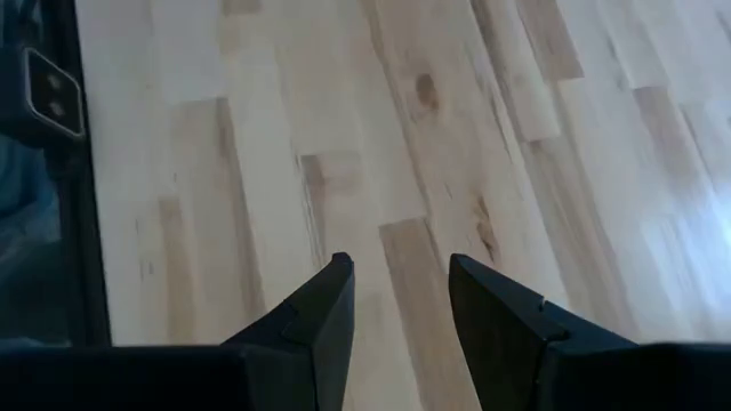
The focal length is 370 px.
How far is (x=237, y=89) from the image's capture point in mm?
279

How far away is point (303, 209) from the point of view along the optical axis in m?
0.267

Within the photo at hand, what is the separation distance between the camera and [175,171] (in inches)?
10.19

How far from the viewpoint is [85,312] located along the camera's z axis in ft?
0.757

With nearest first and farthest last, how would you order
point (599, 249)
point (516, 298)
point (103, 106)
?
point (516, 298) → point (103, 106) → point (599, 249)

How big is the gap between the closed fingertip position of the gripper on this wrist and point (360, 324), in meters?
0.162

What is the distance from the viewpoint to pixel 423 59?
12.21 inches

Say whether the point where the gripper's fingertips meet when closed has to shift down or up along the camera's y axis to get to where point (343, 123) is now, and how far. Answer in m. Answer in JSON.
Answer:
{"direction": "up", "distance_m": 0.082}

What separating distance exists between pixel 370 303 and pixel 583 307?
0.167m

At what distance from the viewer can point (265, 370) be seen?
3.7cm

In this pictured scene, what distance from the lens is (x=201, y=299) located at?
0.244 meters

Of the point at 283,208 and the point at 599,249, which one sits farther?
the point at 599,249

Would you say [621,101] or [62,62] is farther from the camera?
[621,101]

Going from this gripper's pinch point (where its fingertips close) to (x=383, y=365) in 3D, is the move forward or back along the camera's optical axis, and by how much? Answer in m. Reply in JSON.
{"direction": "forward", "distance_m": 0.144}

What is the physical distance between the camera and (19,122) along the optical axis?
8.05 inches

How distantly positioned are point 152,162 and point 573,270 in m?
0.326

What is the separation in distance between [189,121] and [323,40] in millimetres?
123

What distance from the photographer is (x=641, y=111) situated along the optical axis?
1.100 feet

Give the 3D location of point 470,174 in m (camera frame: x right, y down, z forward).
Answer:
(0.077, -0.025, 0.294)

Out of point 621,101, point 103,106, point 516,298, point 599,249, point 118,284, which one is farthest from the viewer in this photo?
point 621,101

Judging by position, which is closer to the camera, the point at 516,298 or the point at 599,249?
the point at 516,298

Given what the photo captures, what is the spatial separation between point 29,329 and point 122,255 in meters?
0.068

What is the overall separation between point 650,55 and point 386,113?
27.2 cm

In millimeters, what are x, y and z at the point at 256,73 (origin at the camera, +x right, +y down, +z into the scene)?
(-90, -102, 284)

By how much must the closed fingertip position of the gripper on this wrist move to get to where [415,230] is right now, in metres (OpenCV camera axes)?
(0.021, 0.000, 0.168)

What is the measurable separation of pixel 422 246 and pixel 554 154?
0.142 metres

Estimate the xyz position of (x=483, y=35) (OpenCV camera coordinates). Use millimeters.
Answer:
(98, -150, 325)
